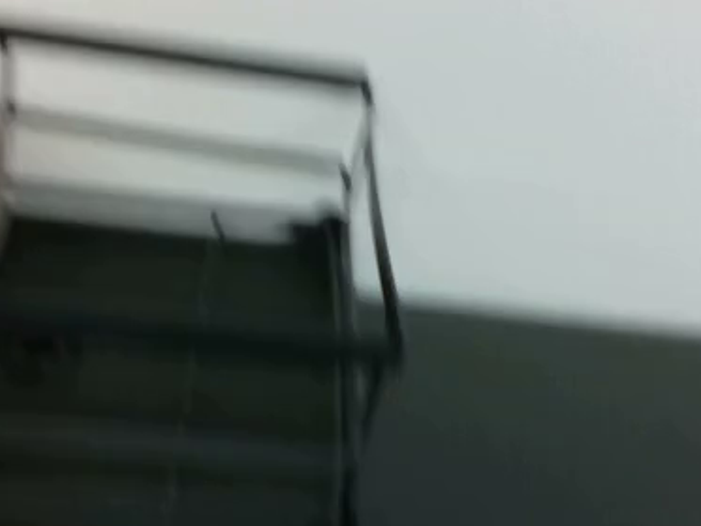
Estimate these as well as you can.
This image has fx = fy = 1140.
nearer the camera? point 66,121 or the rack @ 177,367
rack @ 177,367
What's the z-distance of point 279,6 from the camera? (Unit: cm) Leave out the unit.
64.3
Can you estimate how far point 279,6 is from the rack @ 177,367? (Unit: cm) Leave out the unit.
21.1
